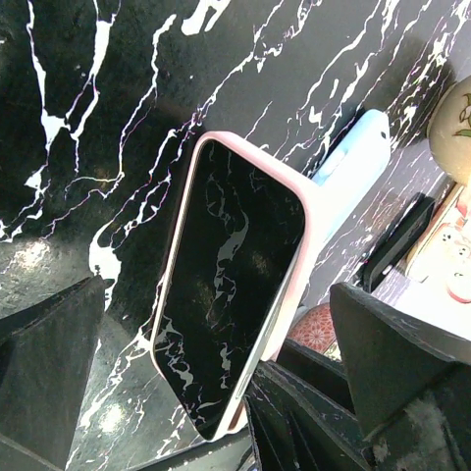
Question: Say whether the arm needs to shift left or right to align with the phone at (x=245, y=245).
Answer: right

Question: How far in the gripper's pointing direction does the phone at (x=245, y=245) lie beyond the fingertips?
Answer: 2.1 cm

